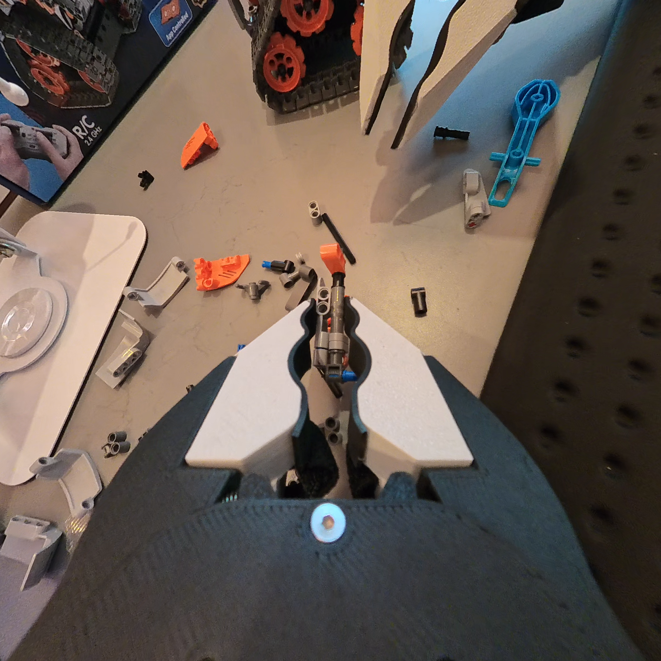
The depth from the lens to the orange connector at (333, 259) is 5 inches.
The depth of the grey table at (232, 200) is 9 inches.
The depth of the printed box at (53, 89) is 10 inches.
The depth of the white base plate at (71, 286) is 10 inches.
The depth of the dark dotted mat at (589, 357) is 5 inches.
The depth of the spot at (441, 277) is 7 inches.
